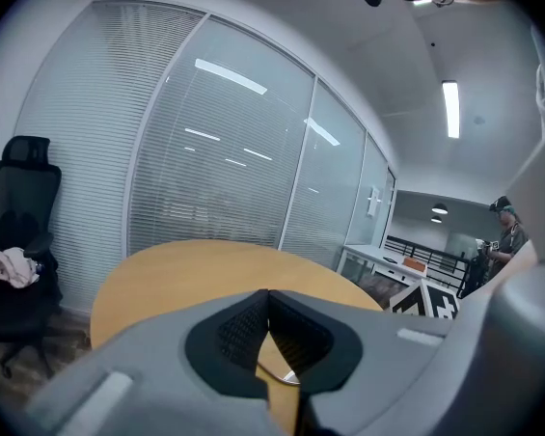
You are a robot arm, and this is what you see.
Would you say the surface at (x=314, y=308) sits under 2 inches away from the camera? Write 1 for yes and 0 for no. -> 0
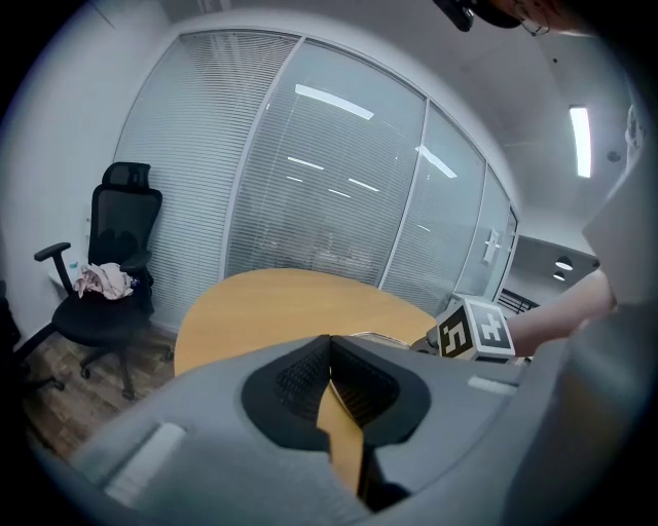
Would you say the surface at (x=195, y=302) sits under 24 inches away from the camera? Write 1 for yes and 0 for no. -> 1
